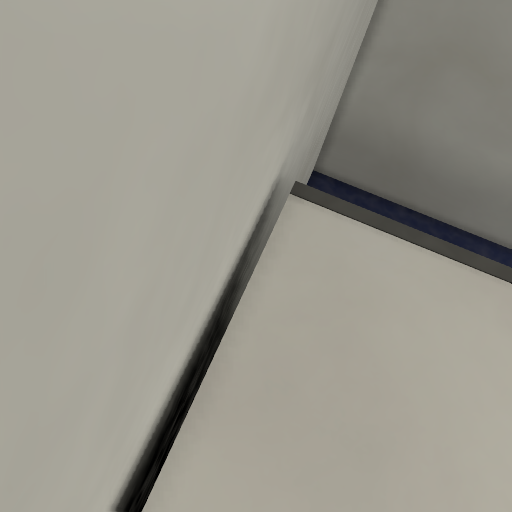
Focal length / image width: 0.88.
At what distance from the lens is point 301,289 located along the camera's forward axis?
17.50 inches

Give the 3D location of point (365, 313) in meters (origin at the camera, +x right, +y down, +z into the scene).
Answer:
(0.107, 0.056, 0.442)

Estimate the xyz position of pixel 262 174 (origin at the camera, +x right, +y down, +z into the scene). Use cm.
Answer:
(0.5, -6.8, 37.7)

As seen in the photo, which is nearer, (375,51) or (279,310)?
(279,310)

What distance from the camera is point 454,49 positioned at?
49.30 inches

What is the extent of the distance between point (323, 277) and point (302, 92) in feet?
0.59

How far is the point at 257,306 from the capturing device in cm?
42.7

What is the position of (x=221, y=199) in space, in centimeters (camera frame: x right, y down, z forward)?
(-1.9, -3.2, 25.2)

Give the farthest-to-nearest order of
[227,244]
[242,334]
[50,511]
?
1. [242,334]
2. [227,244]
3. [50,511]

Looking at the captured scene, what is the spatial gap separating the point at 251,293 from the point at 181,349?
11.6 centimetres

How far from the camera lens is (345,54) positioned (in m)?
0.81

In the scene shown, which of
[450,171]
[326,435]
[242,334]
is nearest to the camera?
[326,435]

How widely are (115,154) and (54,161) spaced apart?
0.02 m

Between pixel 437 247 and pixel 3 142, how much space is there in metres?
0.49

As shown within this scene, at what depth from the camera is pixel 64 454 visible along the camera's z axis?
16.3cm

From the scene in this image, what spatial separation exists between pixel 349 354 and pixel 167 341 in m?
0.21

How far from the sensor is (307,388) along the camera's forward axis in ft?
1.29

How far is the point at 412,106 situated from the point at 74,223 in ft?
4.93

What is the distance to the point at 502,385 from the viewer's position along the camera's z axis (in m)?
0.42

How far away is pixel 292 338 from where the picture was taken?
415 mm

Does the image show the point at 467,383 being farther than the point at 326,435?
Yes

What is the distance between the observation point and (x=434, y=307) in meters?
0.46

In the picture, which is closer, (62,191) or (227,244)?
(62,191)
